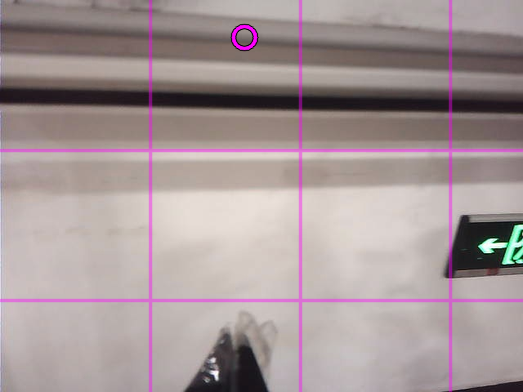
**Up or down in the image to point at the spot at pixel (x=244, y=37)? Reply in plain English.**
In image space, the end effector points at the spot at pixel (x=244, y=37) after moving up.

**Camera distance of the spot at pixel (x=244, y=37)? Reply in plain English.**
The camera sees the spot at pixel (x=244, y=37) at a depth of 0.303m.

